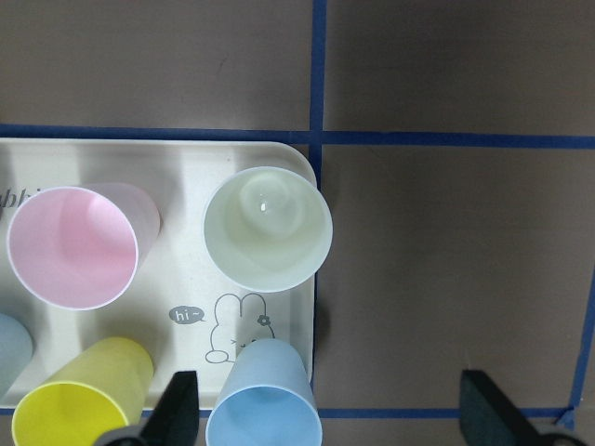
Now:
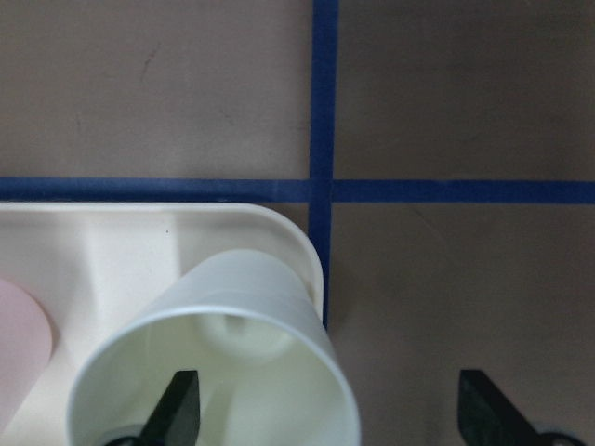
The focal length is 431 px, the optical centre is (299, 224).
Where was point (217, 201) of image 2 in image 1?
[257, 142]
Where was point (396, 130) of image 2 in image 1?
[358, 103]
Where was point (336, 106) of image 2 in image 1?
[324, 89]
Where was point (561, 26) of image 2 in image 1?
[447, 46]
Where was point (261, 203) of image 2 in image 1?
[282, 144]
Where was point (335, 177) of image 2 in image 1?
[324, 129]
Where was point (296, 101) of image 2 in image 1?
[302, 86]
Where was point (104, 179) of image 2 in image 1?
[194, 129]
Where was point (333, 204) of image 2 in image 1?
[323, 145]
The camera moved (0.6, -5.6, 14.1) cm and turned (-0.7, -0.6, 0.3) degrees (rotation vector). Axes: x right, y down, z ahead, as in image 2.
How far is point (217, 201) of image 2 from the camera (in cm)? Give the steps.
Match in image 1: (257, 142)
Lens distortion: small
With the camera's turn undone = (257, 142) rotated by (0.7, 0.6, -0.3) degrees = (261, 137)
Disparity in y = 137 - 201 = -64 px
Pixels from centre = 137 - 224 = -87 px
Depth = (focal length * move down - pixels from centre * move ahead) / disparity = (431 * (-5.6) - (-87) * 14.1) / (-64) = (-2413.6 - (-1226.7)) / (-64) = -1186.9 / (-64) = 18.5 cm
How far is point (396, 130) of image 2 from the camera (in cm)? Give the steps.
Match in image 1: (358, 103)
Lens distortion: small
With the camera's turn undone = (358, 103) rotated by (0.7, 0.6, -0.3) degrees = (362, 97)
Disparity in x = 362 - 396 = -34 px
Pixels from centre = 362 - 299 = 63 px
Depth = (focal length * move right - pixels from centre * move ahead) / disparity = (431 * 0.6 - 63 * 14.1) / (-34) = (258.6 - 888.3) / (-34) = -629.7 / (-34) = 18.5 cm
